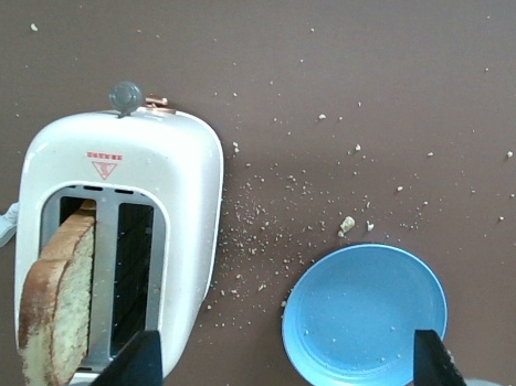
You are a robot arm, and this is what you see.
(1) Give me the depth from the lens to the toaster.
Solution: That's 12.1 in.
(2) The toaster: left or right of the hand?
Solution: Left, that's it.
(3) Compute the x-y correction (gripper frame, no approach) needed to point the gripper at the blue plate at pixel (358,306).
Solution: Move 2.4 in right and 4.9 in down.
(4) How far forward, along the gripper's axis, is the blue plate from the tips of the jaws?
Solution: Approx. 13.6 in.
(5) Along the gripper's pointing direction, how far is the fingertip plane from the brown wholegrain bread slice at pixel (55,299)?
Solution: 3.6 in ahead.
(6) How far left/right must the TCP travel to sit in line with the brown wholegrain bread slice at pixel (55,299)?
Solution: Best guess: 5.8 in left.
